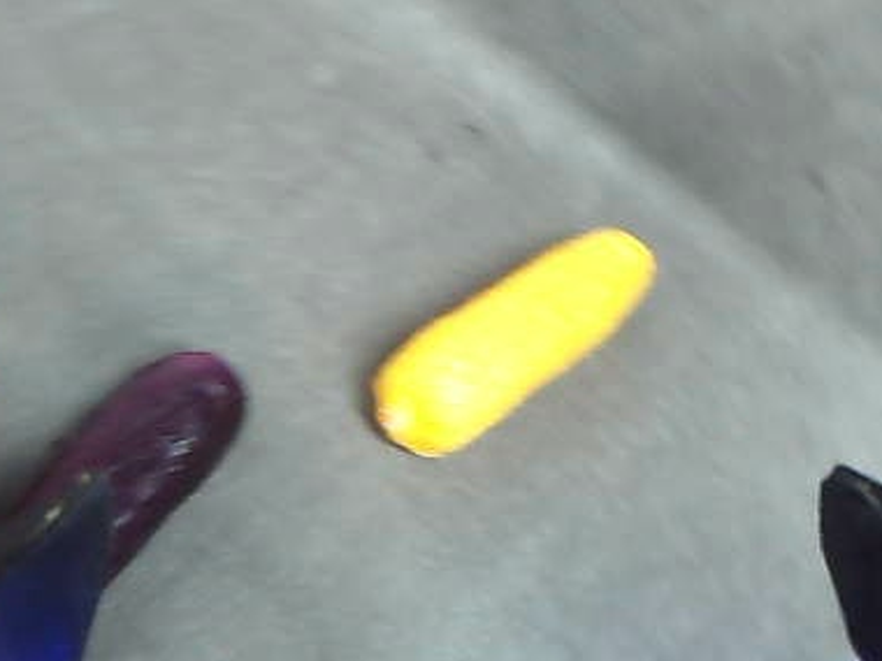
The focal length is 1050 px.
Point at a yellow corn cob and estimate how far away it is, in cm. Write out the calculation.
Pixel: (465, 372)
Opposite edges: (480, 292), (547, 381)
Apparent size = sqrt((547 - 480)**2 + (381 - 292)**2) = 111 px
Real size ~ 4.0 cm
Depth = focal length * real size / apparent size = 1050 * 4.0 / 111 = 37.8 cm
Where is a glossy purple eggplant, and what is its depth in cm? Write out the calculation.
Pixel: (165, 425)
Opposite edges: (95, 409), (189, 496)
Apparent size = sqrt((189 - 95)**2 + (496 - 409)**2) = 128 px
Real size ~ 4.0 cm
Depth = focal length * real size / apparent size = 1050 * 4.0 / 128 = 32.8 cm
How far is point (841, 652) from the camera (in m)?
0.376
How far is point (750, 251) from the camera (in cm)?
46.3
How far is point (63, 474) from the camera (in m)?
0.316
